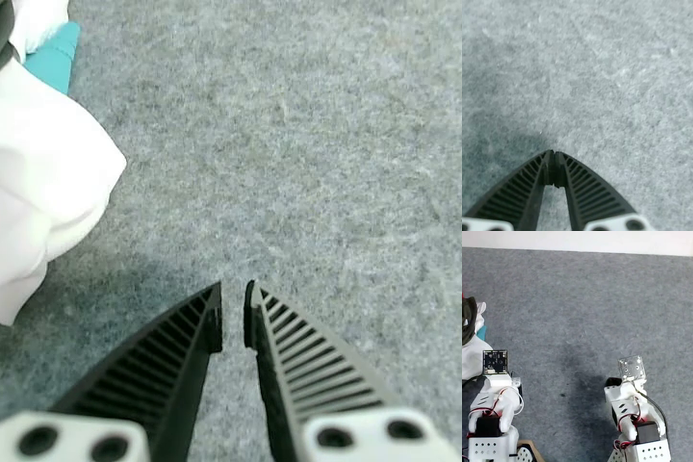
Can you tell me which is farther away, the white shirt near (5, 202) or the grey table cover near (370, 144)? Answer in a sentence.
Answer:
Ranking the white shirt near (5, 202) and the grey table cover near (370, 144) by depth, the farther comes out as the grey table cover.
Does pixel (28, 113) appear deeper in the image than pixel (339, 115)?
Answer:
no
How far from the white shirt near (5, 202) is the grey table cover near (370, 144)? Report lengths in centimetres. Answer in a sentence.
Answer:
The 3D distance between the grey table cover near (370, 144) and the white shirt near (5, 202) comes to 13.1 centimeters.
